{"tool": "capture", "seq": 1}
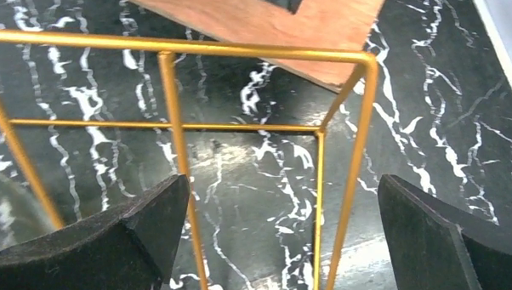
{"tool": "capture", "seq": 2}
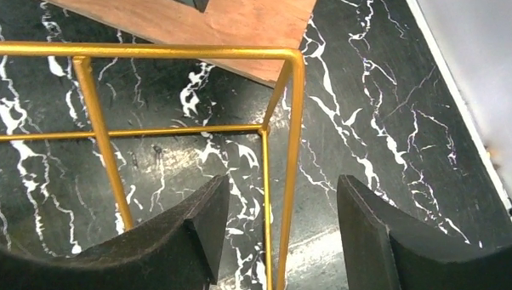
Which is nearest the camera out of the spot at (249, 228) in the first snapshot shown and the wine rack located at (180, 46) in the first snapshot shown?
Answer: The wine rack located at (180, 46) in the first snapshot shown, it seems.
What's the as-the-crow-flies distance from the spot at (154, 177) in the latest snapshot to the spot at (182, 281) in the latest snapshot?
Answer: Close to 268 mm.
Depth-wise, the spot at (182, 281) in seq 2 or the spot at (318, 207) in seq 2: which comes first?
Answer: Going with the spot at (182, 281) in seq 2.
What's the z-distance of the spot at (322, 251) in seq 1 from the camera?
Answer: It's 335 mm away.
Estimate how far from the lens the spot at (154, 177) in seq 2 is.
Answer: Somewhere near 343 mm.
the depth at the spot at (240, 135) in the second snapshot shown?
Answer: Around 349 mm.
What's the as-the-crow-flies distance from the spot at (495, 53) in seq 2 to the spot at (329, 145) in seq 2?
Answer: Approximately 179 mm.
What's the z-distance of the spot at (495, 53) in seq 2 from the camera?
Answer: The depth is 327 mm.
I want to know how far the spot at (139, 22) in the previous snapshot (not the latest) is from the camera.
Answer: 373 mm from the camera.
